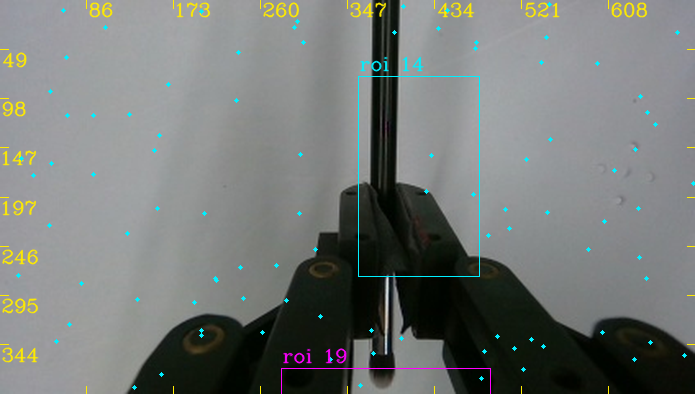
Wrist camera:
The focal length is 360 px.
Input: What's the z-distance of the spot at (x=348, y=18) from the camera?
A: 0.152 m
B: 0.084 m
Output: A
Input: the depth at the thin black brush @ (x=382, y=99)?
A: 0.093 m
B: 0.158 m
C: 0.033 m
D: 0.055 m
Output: A
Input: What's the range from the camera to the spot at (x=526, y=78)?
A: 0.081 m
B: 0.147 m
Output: B
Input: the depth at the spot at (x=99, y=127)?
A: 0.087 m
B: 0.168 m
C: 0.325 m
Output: B
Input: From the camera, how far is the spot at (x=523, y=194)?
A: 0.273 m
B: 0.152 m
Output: B
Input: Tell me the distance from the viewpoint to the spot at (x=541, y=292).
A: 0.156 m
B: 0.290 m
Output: A
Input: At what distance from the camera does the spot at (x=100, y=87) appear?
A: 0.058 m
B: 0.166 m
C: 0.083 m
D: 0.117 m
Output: B
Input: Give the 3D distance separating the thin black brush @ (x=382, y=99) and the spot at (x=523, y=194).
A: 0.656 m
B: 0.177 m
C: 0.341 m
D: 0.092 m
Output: D
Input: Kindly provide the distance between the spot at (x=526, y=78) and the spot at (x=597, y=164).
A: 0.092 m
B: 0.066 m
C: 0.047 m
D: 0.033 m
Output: C
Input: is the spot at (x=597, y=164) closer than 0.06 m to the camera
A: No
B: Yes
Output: A
